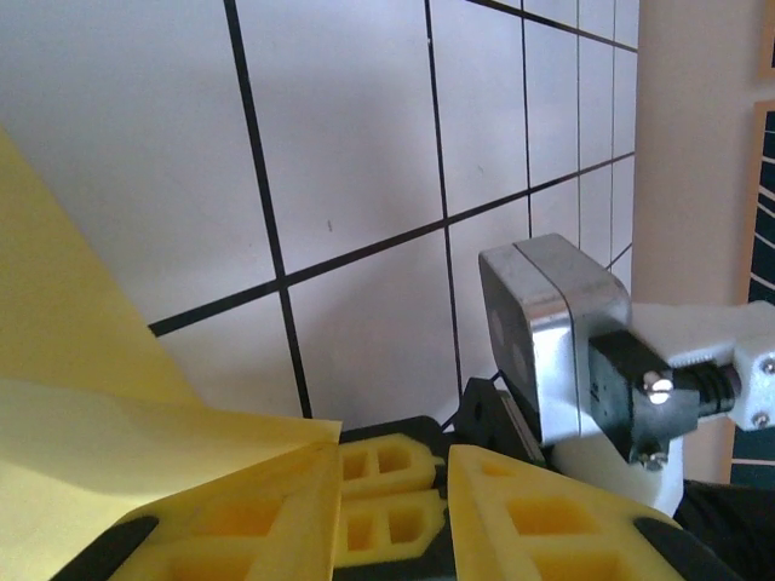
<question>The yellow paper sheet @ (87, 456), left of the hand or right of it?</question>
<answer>Left.</answer>
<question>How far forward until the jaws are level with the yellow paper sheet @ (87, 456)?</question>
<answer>0.013 meters.</answer>
